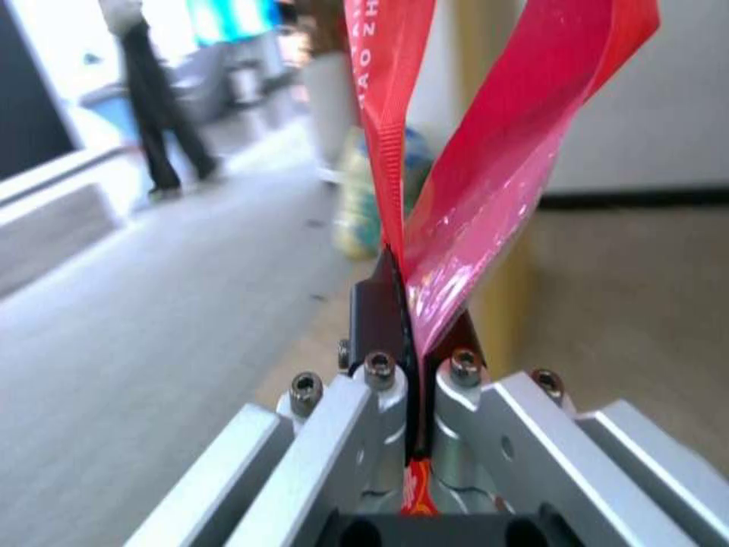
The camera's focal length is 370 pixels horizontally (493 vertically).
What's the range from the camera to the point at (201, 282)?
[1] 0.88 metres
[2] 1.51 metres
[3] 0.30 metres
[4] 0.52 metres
2
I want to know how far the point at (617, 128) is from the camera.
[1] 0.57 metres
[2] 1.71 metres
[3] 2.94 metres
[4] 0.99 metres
4
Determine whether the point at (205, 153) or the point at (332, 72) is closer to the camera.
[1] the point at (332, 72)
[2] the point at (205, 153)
1
